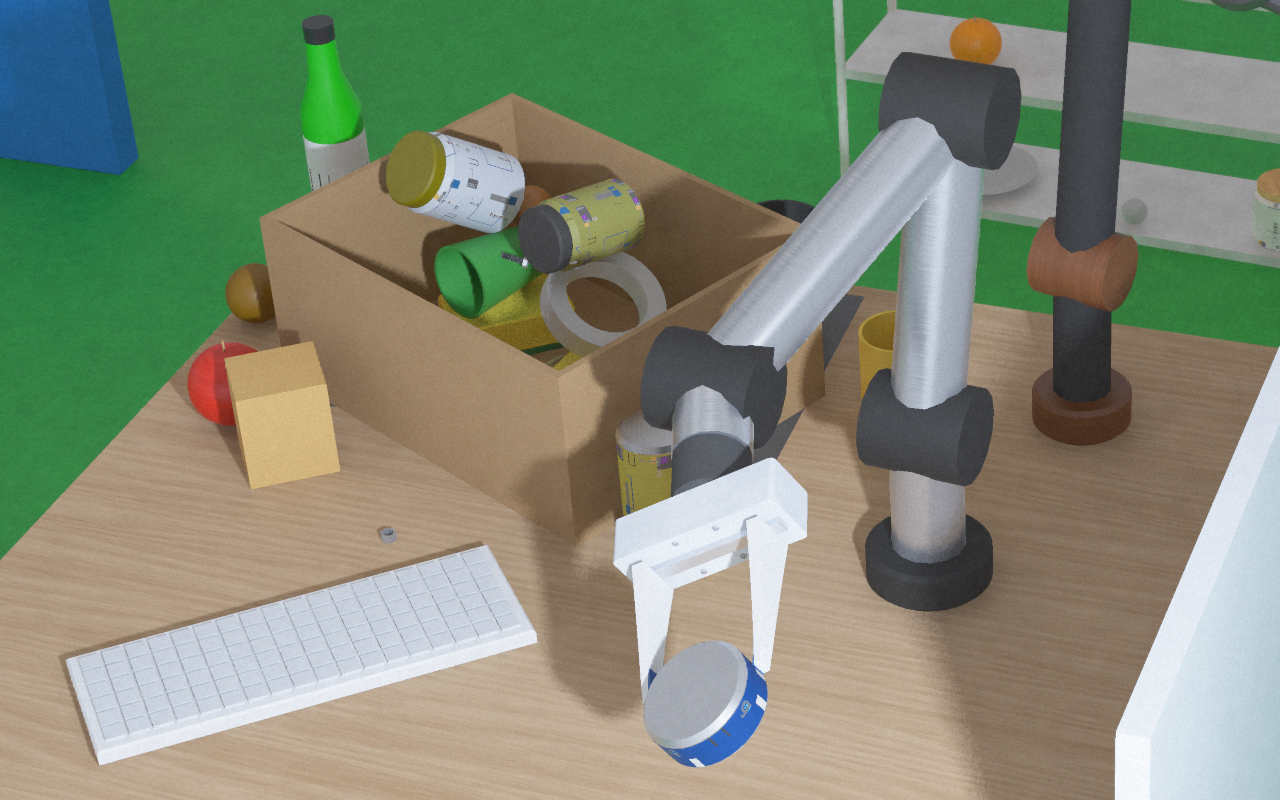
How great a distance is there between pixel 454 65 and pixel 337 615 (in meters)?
2.827

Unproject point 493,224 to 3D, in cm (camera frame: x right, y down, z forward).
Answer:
(-13.3, -16.0, 276.7)

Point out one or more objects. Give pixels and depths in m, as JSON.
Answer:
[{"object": "box", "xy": [282, 414], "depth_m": 2.619}, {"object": "bottle", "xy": [329, 109], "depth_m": 2.911}]

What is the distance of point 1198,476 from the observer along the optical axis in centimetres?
256.3

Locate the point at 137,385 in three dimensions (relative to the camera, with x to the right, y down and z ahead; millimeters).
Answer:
(-731, -21, 4423)

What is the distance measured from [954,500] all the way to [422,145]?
0.619 m

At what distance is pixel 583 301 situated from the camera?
2865mm

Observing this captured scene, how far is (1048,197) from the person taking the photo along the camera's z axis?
4.642 m

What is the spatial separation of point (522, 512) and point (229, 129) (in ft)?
8.535

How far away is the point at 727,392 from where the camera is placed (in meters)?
2.232

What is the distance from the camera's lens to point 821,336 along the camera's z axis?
8.765 feet

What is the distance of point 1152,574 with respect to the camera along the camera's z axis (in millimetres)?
2455

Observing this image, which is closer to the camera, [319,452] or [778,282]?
[778,282]

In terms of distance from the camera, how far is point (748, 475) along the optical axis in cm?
215.8

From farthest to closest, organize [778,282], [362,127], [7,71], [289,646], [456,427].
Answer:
[7,71], [362,127], [456,427], [289,646], [778,282]

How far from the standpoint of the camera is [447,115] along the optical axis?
16.553 feet

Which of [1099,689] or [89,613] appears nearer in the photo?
[1099,689]

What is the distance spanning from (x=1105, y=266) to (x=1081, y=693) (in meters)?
0.381
